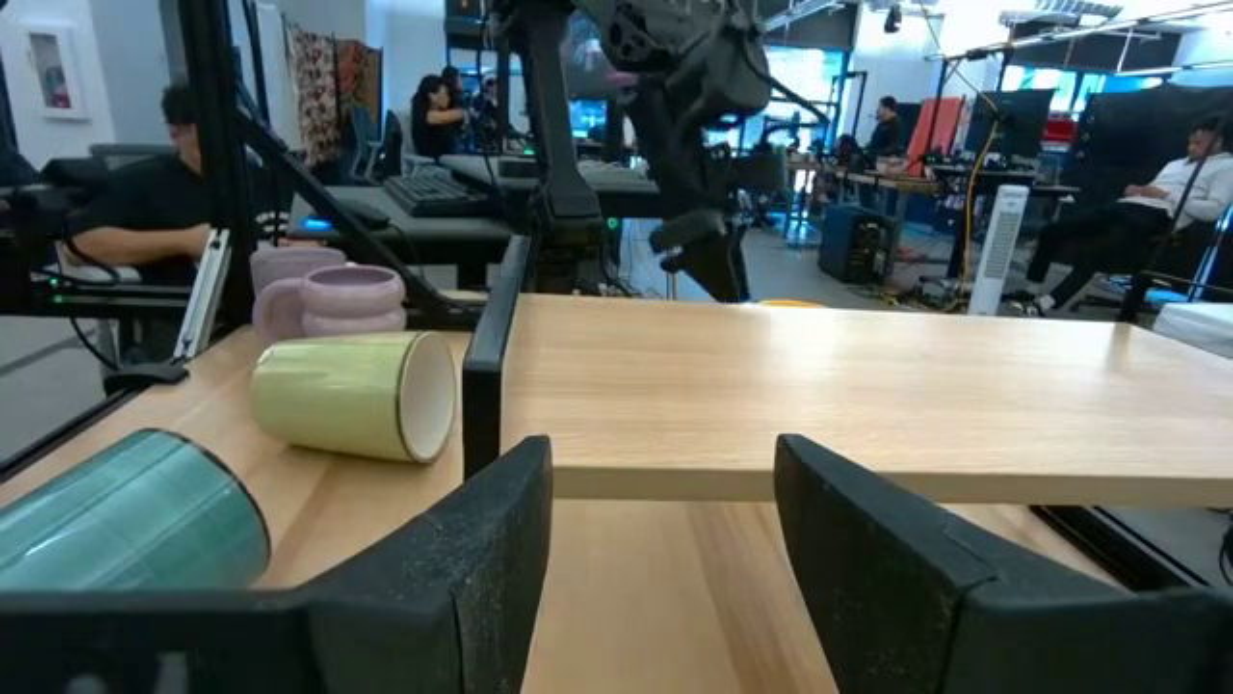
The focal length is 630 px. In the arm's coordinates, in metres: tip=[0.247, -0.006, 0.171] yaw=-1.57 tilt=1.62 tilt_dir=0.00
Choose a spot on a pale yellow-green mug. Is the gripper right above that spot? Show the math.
Pale yellow-green mug: pixel (353, 394)
Where the gripper would land: (646, 680)
Gap right in the image ≈ -0.178 m
Gap up in the image ≈ 0.294 m
Image right, in the arm's axes = (cos(yaw), sin(yaw)) = (cos(-1.57), sin(-1.57)) = (0.001, -1.000)
Image up, in the arm's axes = (-sin(yaw), cos(yaw)) = (1.000, 0.001)
Move = gap right * image right + gap up * image up = -0.178 * (0.001, -1.000) + 0.294 * (1.000, 0.001) = (0.294, 0.178) m
Target = tip + move = (0.247, -0.006) + (0.294, 0.178) = (0.541, 0.172) m
Length of the move = sqrt(0.294^2 + 0.178^2) = 0.344 m
Lined up (within 0.02 m)? 0.344 >= 0.02, so no
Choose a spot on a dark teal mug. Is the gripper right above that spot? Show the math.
Dark teal mug: pixel (143, 521)
Where the gripper would land: (646, 680)
Gap right in the image ≈ -0.199 m
Gap up in the image ≈ 0.125 m
Image right, in the arm's axes = (cos(yaw), sin(yaw)) = (cos(-1.57), sin(-1.57)) = (0.001, -1.000)
Image up, in the arm's axes = (-sin(yaw), cos(yaw)) = (1.000, 0.001)
Move = gap right * image right + gap up * image up = -0.199 * (0.001, -1.000) + 0.125 * (1.000, 0.001) = (0.125, 0.199) m
Target = tip + move = (0.247, -0.006) + (0.125, 0.199) = (0.372, 0.193) m
Length of the move = sqrt(0.125^2 + 0.199^2) = 0.235 m
Lined up (within 0.02 m)? 0.235 >= 0.02, so no
